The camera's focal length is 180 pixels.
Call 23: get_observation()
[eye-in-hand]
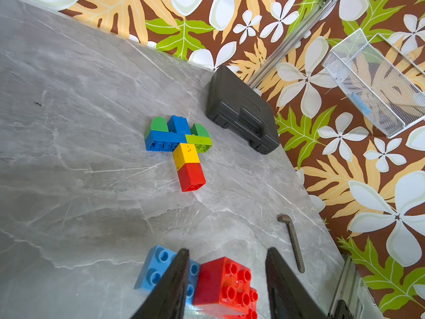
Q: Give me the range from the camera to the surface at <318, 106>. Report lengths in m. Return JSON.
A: {"estimate_m": 0.621}
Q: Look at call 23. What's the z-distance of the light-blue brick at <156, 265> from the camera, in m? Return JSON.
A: {"estimate_m": 0.157}
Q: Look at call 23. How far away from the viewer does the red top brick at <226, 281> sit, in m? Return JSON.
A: {"estimate_m": 0.145}
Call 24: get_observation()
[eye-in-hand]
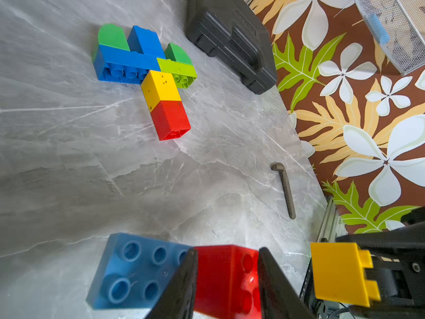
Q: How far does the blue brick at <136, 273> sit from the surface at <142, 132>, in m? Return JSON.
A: {"estimate_m": 0.166}
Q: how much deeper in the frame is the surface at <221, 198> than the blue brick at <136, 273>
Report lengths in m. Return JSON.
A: {"estimate_m": 0.185}
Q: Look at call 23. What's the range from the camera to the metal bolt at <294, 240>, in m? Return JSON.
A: {"estimate_m": 0.429}
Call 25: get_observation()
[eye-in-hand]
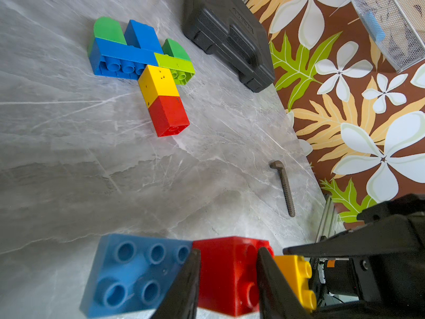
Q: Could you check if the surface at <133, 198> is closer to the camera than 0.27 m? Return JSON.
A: {"estimate": true}
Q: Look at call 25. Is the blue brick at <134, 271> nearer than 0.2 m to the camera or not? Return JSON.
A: {"estimate": true}
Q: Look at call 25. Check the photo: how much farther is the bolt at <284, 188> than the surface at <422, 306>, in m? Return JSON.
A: {"estimate_m": 0.308}
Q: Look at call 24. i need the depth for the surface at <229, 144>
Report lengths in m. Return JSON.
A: {"estimate_m": 0.333}
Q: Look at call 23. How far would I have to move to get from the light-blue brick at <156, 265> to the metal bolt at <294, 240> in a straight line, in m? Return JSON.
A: {"estimate_m": 0.384}
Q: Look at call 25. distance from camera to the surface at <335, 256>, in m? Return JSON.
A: {"estimate_m": 0.116}
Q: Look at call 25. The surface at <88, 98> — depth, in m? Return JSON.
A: {"estimate_m": 0.199}
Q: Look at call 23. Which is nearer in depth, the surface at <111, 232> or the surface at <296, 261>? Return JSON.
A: {"estimate": "surface at <111, 232>"}
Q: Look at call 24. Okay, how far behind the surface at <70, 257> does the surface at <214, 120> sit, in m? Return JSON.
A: {"estimate_m": 0.169}
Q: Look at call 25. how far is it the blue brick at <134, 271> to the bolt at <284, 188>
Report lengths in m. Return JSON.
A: {"estimate_m": 0.381}
